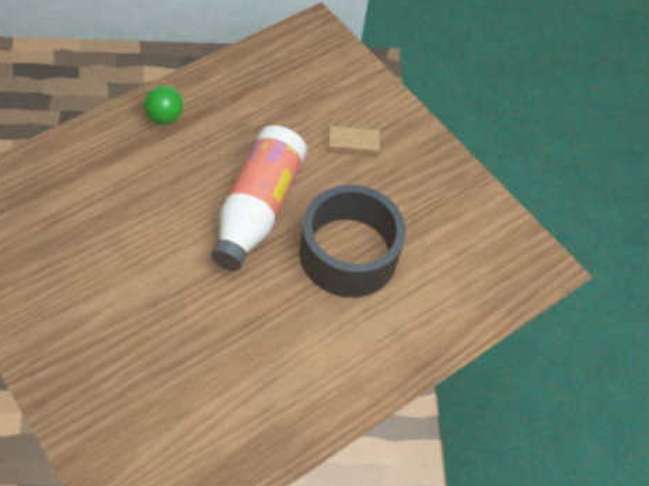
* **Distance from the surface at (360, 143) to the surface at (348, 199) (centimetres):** 8.8 cm
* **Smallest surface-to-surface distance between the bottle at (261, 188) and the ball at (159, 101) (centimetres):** 8.4 cm
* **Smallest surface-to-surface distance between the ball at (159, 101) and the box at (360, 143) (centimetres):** 14.8 cm
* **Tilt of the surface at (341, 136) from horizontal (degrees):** 0 deg
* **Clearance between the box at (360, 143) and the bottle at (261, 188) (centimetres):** 2.9 cm
